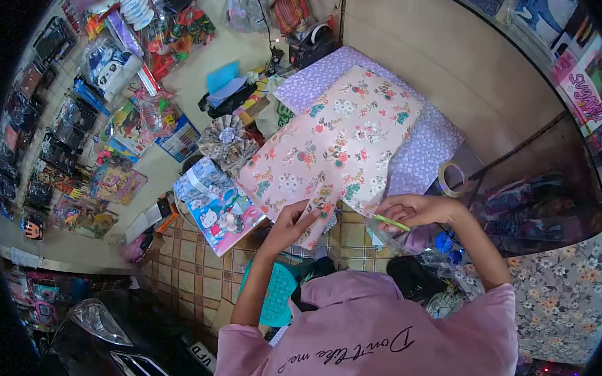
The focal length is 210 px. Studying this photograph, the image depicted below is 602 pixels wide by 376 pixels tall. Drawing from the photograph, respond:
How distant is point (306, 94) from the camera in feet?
1.85

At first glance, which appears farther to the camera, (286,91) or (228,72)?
(228,72)

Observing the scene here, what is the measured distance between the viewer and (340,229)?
143.3 cm

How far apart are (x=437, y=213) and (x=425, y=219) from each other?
2.4 cm

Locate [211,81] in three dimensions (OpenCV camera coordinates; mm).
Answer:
(-585, -674, 1134)

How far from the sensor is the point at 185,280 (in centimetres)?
141.1

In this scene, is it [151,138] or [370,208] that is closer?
[370,208]

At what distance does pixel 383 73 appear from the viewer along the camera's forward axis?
21.71 inches

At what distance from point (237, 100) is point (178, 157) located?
68.8 centimetres

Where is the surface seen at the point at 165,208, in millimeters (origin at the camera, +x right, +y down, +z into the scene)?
(-1148, 170, 1502)

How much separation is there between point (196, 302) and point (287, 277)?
1067 millimetres

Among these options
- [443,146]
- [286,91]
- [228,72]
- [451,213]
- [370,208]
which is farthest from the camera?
[228,72]

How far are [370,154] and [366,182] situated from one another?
0.187 feet

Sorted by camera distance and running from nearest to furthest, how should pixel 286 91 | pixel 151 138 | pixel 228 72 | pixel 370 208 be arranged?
pixel 370 208
pixel 286 91
pixel 151 138
pixel 228 72

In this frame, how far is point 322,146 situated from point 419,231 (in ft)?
2.02

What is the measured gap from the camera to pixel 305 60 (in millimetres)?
565

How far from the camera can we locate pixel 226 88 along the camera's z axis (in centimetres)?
109.9

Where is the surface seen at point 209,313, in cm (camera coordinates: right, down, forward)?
(-74.1, 98.5, 133.5)

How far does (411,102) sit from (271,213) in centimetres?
42.0

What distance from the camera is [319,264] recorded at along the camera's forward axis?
1.33m

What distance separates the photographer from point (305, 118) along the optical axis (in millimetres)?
441

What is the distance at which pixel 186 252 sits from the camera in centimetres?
147.5
